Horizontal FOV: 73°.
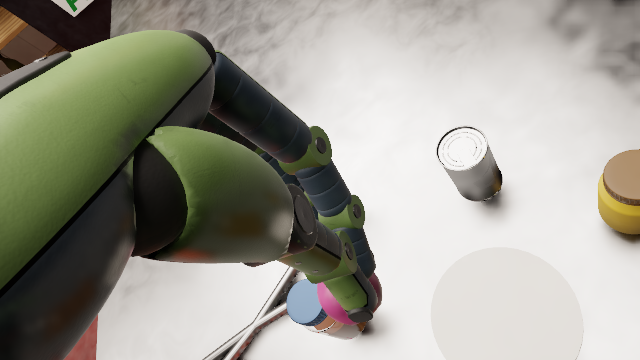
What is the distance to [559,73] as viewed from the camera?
0.567 meters

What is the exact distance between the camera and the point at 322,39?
835 millimetres

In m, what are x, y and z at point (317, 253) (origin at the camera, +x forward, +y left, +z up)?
(0.143, 0.001, -0.024)

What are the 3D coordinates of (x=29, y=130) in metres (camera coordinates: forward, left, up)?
(0.063, 0.042, 0.007)

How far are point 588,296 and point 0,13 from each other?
305.0cm

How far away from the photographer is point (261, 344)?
24.69 inches

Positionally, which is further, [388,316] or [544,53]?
[544,53]

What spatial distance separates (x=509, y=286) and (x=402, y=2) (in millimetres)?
519

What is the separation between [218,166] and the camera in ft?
0.284

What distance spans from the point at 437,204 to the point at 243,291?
328 millimetres

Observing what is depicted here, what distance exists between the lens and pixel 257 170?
0.323ft

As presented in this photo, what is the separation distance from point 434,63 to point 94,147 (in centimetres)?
66.8

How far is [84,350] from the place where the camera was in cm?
211.0

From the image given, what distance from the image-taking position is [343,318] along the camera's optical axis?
0.196 meters

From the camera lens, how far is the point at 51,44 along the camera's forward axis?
3159 mm

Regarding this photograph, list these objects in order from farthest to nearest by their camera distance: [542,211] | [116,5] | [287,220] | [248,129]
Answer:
1. [116,5]
2. [542,211]
3. [248,129]
4. [287,220]

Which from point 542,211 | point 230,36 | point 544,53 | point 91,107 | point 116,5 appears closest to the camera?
point 91,107

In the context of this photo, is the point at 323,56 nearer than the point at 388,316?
No

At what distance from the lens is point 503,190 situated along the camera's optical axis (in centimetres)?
54.2

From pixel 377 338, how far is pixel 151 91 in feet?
1.701

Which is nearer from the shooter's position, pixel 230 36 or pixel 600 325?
pixel 600 325

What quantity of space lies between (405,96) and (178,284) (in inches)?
19.69

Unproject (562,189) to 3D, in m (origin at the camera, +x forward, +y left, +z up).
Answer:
(0.508, -0.283, -0.011)
